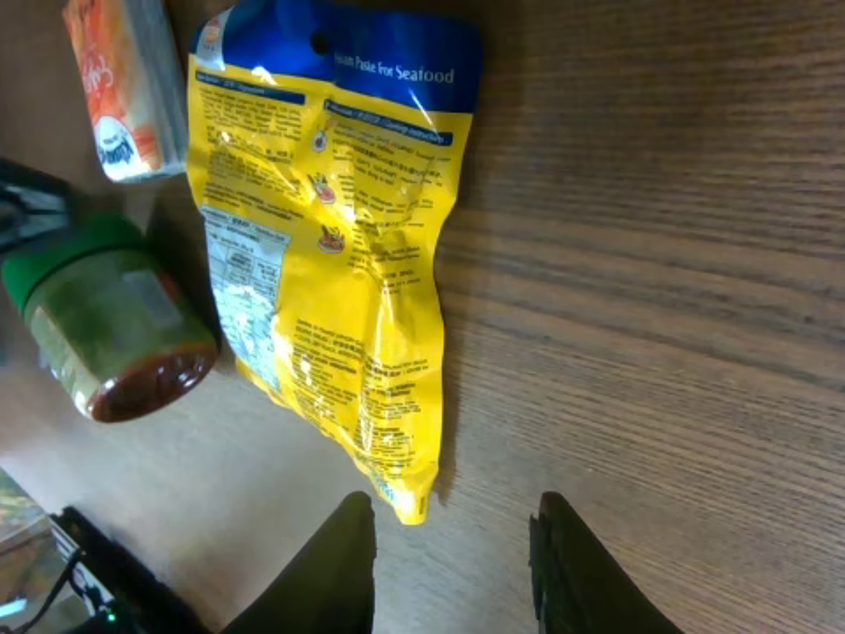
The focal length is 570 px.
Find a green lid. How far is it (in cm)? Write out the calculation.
Position in the image: (108, 235)
Edges: (8, 289), (131, 224)
Apparent size = √((131 - 8)² + (289 - 224)²) = 139 px
True size ≈ 6.5 cm
Distance from the camera = focal length · true size / apparent size = 570 · 6.5 / 139 = 26.7 cm
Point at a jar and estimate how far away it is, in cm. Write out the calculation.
Position in the image: (124, 337)
Edges: (44, 356), (173, 281)
Apparent size = √((173 - 44)² + (356 - 281)²) = 149 px
True size ≈ 6.7 cm
Distance from the camera = focal length · true size / apparent size = 570 · 6.7 / 149 = 25.6 cm
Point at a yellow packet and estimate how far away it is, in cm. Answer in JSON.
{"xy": [335, 87], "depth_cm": 17.3}
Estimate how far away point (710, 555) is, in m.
0.15
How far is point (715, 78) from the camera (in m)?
0.12
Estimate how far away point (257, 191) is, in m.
0.21
